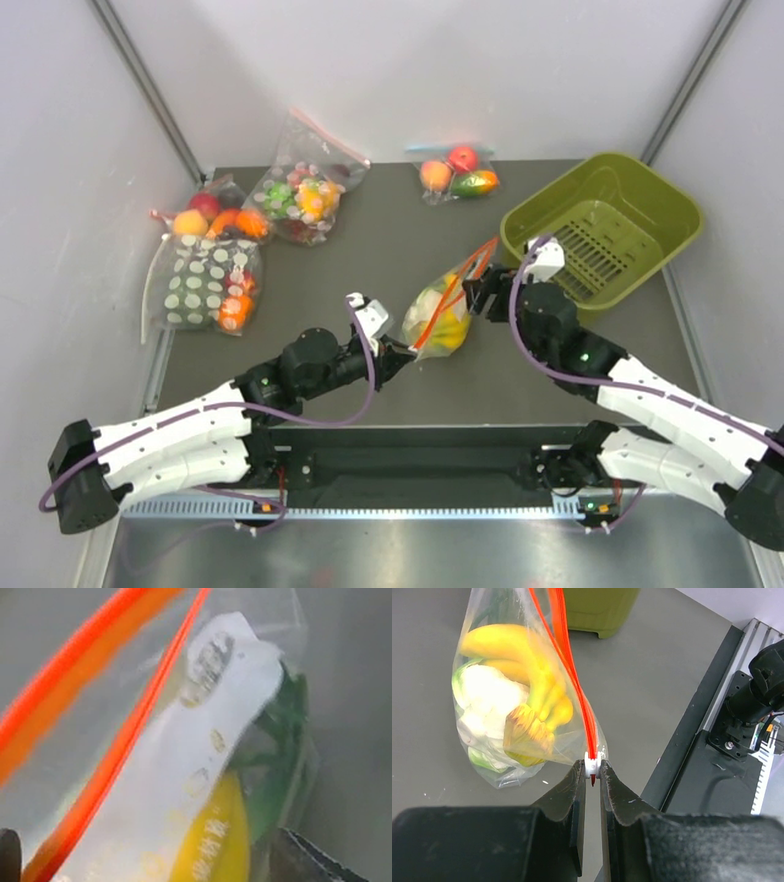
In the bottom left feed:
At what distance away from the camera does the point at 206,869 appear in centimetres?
21.8

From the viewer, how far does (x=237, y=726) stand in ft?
0.706

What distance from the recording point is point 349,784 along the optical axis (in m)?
0.342

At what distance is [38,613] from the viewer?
0.494 meters

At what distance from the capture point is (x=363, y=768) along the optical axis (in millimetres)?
344

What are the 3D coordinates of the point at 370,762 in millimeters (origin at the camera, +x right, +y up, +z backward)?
(102, -17, -343)

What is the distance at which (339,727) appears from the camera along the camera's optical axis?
0.359m

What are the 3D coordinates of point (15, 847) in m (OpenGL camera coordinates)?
(-0.044, -0.028, -0.137)

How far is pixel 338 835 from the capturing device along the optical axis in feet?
1.089

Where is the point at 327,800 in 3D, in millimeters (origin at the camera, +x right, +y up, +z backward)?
(77, -39, -342)

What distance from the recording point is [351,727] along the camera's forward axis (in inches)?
14.04

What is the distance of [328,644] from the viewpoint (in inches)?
15.19
